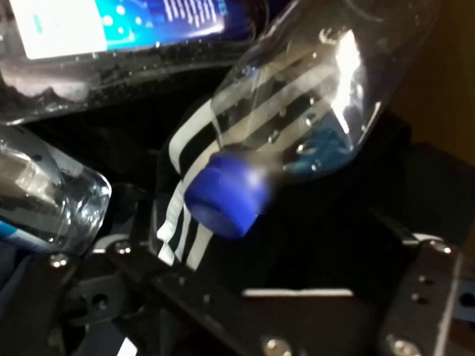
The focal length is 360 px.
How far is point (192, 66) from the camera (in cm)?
18.3
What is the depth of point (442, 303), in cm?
8.5
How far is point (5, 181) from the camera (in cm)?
20.6
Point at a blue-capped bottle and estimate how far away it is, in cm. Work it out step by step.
Position in the image: (306, 89)
Edges: (237, 64), (365, 138)
Size in the image = sqrt((365 - 237)^2 + (138 - 64)^2) = 148 px
True size: about 6.5 cm
Distance from the camera = focal length * true size / size in the image = 360 * 6.5 / 148 = 15.8 cm
